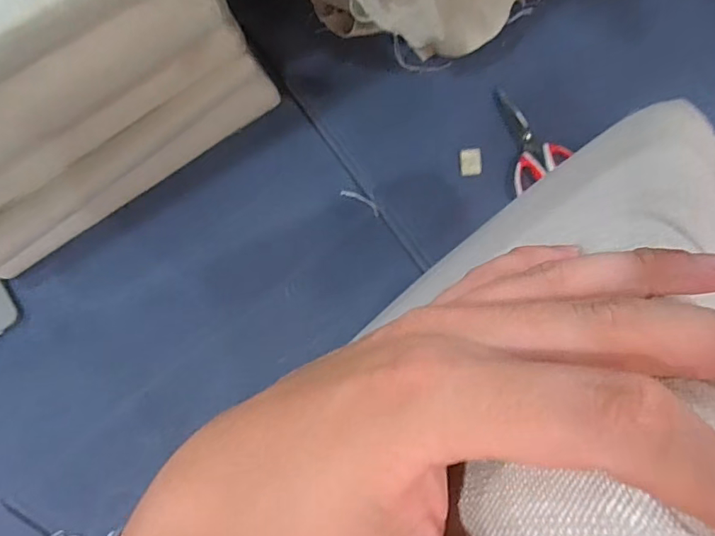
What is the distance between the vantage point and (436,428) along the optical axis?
121 mm

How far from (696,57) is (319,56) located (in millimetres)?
537

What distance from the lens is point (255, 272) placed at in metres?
0.700

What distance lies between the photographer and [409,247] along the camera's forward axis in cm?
67.7

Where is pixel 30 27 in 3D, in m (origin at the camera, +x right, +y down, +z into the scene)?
(-0.216, -0.159, 0.336)

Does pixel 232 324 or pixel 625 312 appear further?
pixel 232 324

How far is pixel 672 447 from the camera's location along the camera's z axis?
0.318 feet

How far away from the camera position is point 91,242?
709 millimetres

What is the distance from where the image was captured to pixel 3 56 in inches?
14.02

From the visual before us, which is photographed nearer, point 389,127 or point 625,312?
point 625,312

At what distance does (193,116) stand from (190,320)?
0.270 m

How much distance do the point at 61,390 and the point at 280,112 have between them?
19.17 inches

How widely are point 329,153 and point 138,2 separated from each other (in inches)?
14.20

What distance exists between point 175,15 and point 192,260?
355 mm

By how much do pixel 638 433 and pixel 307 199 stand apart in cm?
63.8

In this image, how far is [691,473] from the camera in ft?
0.317

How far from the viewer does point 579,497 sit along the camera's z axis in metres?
0.122

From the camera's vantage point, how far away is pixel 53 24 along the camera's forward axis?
13.58 inches

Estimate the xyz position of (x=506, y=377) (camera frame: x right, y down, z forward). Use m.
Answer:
(0.034, 0.025, 0.115)

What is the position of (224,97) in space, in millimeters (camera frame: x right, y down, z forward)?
(-165, -213, 632)
